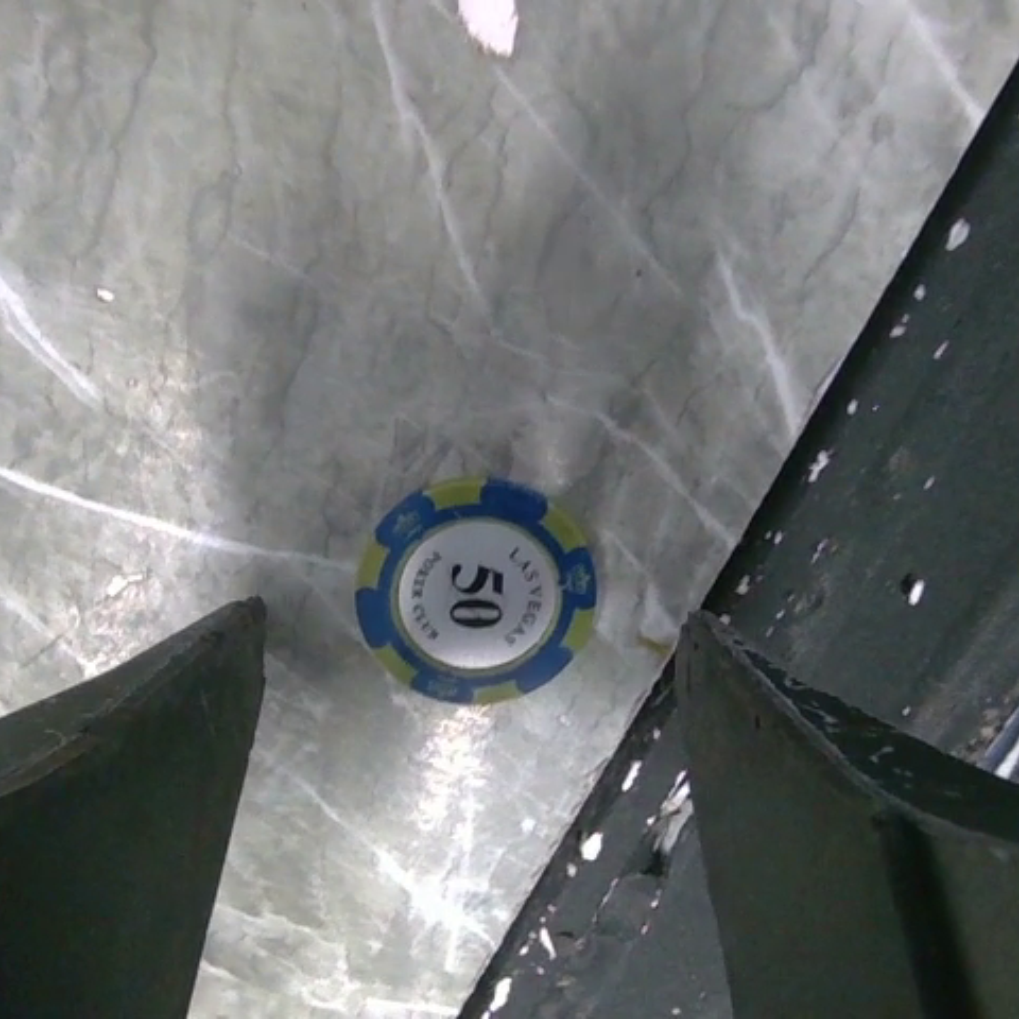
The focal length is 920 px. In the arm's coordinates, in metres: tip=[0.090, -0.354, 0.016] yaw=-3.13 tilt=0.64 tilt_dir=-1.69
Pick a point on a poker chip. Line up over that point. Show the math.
Poker chip: at (478, 563)
Spot straight below the gripper: (465, 611)
Offset right in the picture ≈ 0.002 m
Offset up in the picture ≈ 0.008 m
Picture right, in the arm's axes = (cos(yaw), sin(yaw)) = (cos(-3.13), sin(-3.13)) = (-1.000, -0.012)
Picture up, in the arm's axes = (-sin(yaw), cos(yaw)) = (0.012, -1.000)
Move = offset right · picture right + offset up · picture up = 0.002 · (-1.000, -0.012) + 0.008 · (0.012, -1.000) = (-0.002, -0.008) m
Target = tip + move = (0.090, -0.354) + (-0.002, -0.008) = (0.088, -0.362) m
Distance to move = √((-0.002)² + (-0.008)²) = 0.008 m
Lined up to begin with (within 0.02 m)? 0.008 < 0.02, so yes
